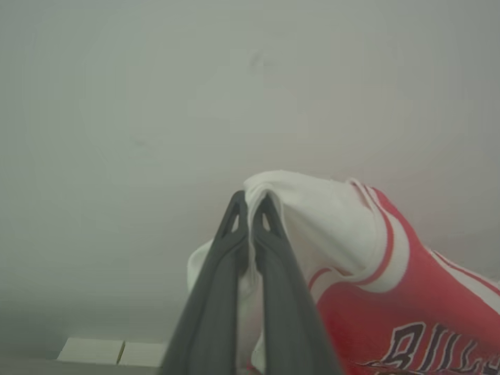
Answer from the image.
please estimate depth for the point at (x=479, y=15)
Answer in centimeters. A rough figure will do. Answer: Roughly 22 centimeters.
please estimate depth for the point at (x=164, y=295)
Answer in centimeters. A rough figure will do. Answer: Roughly 37 centimeters.
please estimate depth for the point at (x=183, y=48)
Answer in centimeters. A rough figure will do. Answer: Roughly 23 centimeters.
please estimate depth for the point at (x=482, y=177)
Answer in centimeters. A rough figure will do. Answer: Roughly 28 centimeters.
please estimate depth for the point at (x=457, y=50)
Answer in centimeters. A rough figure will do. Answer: Roughly 23 centimeters.
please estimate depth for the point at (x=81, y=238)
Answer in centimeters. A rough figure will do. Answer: Roughly 33 centimeters.
